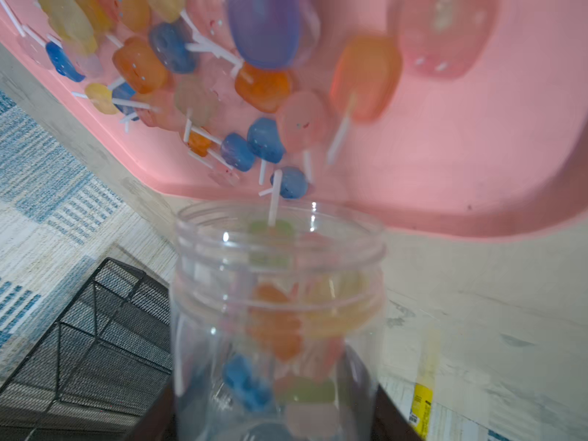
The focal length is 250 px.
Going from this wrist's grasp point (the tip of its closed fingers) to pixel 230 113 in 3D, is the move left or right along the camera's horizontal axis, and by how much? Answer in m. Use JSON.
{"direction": "left", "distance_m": 0.026}

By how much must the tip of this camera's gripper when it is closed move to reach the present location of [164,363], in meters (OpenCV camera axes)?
(-0.316, 0.286, 0.505)

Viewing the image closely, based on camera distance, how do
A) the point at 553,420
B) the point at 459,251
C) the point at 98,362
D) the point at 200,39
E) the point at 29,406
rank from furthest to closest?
the point at 98,362 → the point at 29,406 → the point at 553,420 → the point at 459,251 → the point at 200,39

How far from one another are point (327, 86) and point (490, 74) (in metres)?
0.048

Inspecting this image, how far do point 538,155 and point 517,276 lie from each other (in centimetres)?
8.0

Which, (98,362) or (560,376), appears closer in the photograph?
(560,376)

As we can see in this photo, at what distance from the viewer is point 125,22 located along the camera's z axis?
106 mm

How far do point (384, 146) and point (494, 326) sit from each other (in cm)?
16.1

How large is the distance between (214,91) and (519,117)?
0.117 meters

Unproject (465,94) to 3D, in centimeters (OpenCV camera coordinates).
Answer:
(5.2, -3.6, 7.8)

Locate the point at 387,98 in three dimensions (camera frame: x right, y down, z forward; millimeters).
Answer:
(32, -40, 88)

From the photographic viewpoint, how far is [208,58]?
0.105 metres

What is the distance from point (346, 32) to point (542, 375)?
10.79 inches

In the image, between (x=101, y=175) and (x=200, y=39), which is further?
(x=101, y=175)

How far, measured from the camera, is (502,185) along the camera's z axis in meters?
0.095

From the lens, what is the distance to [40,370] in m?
0.391

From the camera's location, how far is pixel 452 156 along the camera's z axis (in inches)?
3.73

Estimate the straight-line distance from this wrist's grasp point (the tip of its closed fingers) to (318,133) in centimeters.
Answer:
8.8

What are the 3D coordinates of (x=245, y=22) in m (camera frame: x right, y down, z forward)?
(-0.017, -0.064, 0.082)

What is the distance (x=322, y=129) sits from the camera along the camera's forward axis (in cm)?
10.9

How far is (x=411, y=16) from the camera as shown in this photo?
69mm

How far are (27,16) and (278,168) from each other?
0.603 ft

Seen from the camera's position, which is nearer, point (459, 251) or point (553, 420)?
point (459, 251)

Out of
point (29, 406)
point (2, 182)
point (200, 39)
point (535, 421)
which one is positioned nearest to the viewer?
point (200, 39)

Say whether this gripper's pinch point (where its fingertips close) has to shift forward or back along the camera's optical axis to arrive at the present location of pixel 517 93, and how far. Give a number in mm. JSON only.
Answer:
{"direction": "back", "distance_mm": 23}

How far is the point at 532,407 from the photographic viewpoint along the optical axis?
271 mm

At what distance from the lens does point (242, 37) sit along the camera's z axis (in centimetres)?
8.7
